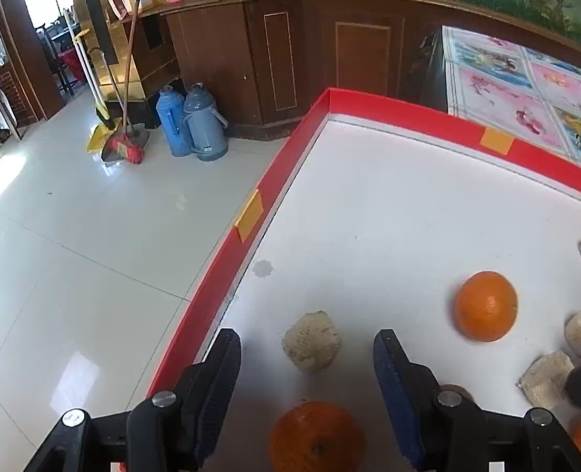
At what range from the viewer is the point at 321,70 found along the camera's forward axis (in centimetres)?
133.0

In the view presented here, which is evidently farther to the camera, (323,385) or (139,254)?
(139,254)

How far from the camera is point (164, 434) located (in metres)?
0.063

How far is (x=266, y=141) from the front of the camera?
5.211ft

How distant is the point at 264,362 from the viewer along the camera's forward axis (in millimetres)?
133

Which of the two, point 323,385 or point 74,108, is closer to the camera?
point 323,385

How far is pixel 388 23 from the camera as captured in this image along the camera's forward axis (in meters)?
1.035

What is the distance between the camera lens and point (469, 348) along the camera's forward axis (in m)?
0.130

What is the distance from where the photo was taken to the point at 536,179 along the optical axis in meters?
0.201

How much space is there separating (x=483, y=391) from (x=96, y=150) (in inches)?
86.82

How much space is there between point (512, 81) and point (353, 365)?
1.480 feet

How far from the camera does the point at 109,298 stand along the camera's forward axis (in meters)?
1.099

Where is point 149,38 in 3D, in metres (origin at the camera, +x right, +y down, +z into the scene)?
(-0.822, -1.146, 1.493)

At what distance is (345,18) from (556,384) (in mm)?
1373

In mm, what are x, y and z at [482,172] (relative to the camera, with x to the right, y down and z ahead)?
(140, -49, 206)

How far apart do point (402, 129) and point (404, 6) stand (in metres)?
1.124

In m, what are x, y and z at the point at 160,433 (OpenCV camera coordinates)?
(-0.031, 0.046, 0.062)

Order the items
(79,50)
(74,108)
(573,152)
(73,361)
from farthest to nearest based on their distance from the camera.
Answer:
1. (74,108)
2. (79,50)
3. (73,361)
4. (573,152)

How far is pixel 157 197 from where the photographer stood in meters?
1.416

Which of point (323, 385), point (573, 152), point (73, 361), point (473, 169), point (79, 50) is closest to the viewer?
point (323, 385)

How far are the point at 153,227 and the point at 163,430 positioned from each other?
4.454ft

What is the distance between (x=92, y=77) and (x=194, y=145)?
983mm

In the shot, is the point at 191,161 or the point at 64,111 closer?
the point at 191,161
